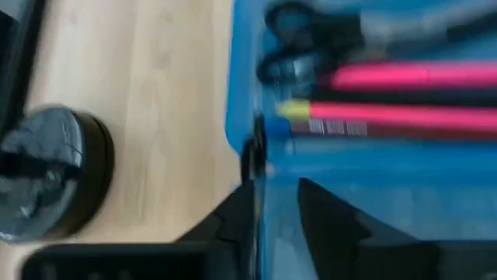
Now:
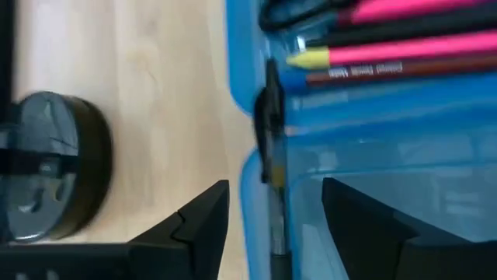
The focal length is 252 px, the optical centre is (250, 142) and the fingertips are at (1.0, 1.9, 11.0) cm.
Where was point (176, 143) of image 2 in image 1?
[172, 167]
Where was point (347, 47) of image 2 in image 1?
[326, 104]
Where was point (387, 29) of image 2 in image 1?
[362, 95]
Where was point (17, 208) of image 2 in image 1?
[15, 210]
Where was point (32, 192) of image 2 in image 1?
[33, 196]
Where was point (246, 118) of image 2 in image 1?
[235, 156]
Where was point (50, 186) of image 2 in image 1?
[51, 192]
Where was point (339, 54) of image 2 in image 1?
[319, 107]
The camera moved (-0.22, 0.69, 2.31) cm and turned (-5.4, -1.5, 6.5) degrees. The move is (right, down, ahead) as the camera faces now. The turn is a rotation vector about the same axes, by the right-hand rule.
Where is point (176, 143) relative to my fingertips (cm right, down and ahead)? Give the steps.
In image 1: (172, 167)
Lens distortion: small
Without the rotation = (172, 167) rotated by (5.4, 1.5, -6.5) degrees = (182, 151)
Shift in y = 151 - 143 = 8 px, too small to triangulate
Estimated depth: about 17.6 cm
Right of the camera = (x - centre x) * depth / focal length = (176 - 250) * 17.6 / 252 = -5.2 cm
Down from the camera = (y - centre y) * depth / focal length = (143 - 142) * 17.6 / 252 = 0.1 cm
Offset = (right, down, depth) - fingertips = (-5.2, 0.1, 17.6) - (1.0, 1.9, 11.0) = (-6.2, -1.8, 6.6) cm
If I closed now, would that point be between the fingertips? no
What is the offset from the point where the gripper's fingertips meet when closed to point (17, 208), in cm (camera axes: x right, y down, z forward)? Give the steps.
In image 1: (15, 210)
Lens distortion: small
Without the rotation = (15, 210) rotated by (5.4, 1.5, -6.5) degrees = (40, 208)
Shift in x = 40 - 17 = 23 px
Pixels from centre = 40 - 250 = -210 px
Depth = (focal length * move right - pixels from centre * move ahead) / shift = (252 * (-0.22) - (-210) * 2.31) / 23 = (-55.44 - (-485.1)) / 23 = 429.66 / 23 = 18.7 cm
Right of the camera: about -17.5 cm
Down from the camera: about 5.0 cm
Offset = (right, down, depth) - fingertips = (-17.5, 5.0, 18.7) - (1.0, 1.9, 11.0) = (-18.5, 3.1, 7.7) cm
If I closed now, would that point be between the fingertips? no
